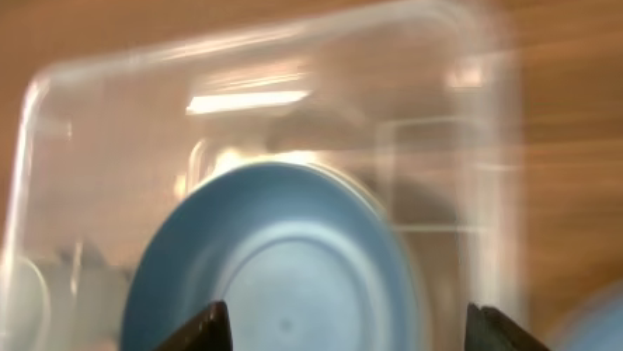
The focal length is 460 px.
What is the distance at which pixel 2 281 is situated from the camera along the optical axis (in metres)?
0.373

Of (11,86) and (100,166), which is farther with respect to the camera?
(11,86)

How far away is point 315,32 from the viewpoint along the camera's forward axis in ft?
1.197

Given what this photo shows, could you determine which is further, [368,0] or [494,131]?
[368,0]

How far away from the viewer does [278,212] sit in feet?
1.118

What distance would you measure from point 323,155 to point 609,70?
0.200 m

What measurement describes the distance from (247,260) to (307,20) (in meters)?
0.198

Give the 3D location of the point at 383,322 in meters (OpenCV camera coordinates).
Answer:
(0.049, 0.098, 0.304)

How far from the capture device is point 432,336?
28.8 cm

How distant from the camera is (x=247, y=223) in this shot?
34.8 cm

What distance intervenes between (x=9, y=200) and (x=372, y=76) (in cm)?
41.2

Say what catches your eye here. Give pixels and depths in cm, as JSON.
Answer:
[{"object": "blue bowl", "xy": [279, 299], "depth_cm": 34.1}, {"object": "container", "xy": [267, 61], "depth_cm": 38.3}]

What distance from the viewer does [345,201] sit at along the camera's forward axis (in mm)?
308

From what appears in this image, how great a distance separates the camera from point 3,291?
377 mm

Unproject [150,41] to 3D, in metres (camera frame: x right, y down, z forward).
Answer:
(-0.153, -0.130, 0.452)

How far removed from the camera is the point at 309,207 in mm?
329

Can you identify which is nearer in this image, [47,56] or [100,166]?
[100,166]

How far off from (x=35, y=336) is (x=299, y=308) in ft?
0.801
